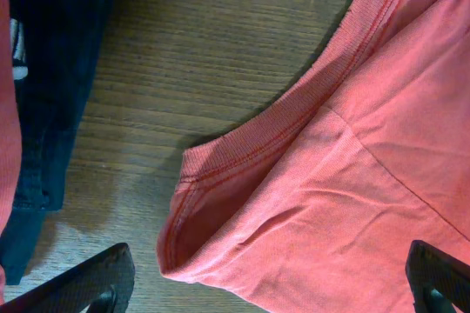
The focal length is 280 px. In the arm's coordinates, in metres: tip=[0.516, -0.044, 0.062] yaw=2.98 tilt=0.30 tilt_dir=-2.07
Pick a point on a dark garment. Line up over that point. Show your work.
Dark garment: pixel (63, 23)
Going straight down, the gripper lands at: (259, 200)
Gap right in the image ≈ -0.079 m
Gap up in the image ≈ 0.082 m
Image right, in the arm's axes = (cos(yaw), sin(yaw)) = (cos(2.98), sin(2.98)) = (-0.987, 0.161)
Image up, in the arm's axes = (-sin(yaw), cos(yaw)) = (-0.161, -0.987)
Move = gap right × image right + gap up × image up = -0.079 × (-0.987, 0.161) + 0.082 × (-0.161, -0.987) = (0.065, -0.094) m
New position = tip + move = (0.516, -0.044) + (0.065, -0.094) = (0.581, -0.138) m
Length of the move = √(0.065² + (-0.094)²) = 0.114 m
Already lined up (within 0.02 m)? 0.114 ≥ 0.02, so no
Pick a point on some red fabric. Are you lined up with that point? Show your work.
Red fabric: pixel (7, 151)
Going straight down, the gripper lands at: (259, 200)
Gap right in the image ≈ -0.095 m
Gap up in the image ≈ 0.033 m
Image right, in the arm's axes = (cos(yaw), sin(yaw)) = (cos(2.98), sin(2.98)) = (-0.987, 0.161)
Image up, in the arm's axes = (-sin(yaw), cos(yaw)) = (-0.161, -0.987)
Move = gap right × image right + gap up × image up = -0.095 × (-0.987, 0.161) + 0.033 × (-0.161, -0.987) = (0.088, -0.048) m
New position = tip + move = (0.516, -0.044) + (0.088, -0.048) = (0.604, -0.092) m
Length of the move = √(0.088² + (-0.048)²) = 0.100 m
Lined up (within 0.02 m)? 0.100 ≥ 0.02, so no
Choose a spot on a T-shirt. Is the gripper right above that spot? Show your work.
T-shirt: pixel (392, 156)
Going straight down, the gripper lands at: (259, 200)
Gap right in the image ≈ 0.077 m
Gap up in the image ≈ 0.023 m
Image right, in the arm's axes = (cos(yaw), sin(yaw)) = (cos(2.98), sin(2.98)) = (-0.987, 0.161)
Image up, in the arm's axes = (-sin(yaw), cos(yaw)) = (-0.161, -0.987)
Move = gap right × image right + gap up × image up = 0.077 × (-0.987, 0.161) + 0.023 × (-0.161, -0.987) = (-0.080, -0.010) m
New position = tip + move = (0.516, -0.044) + (-0.080, -0.010) = (0.436, -0.054) m
Length of the move = √((-0.080)² + (-0.010)²) = 0.081 m
Lined up (within 0.02 m)? 0.081 ≥ 0.02, so no
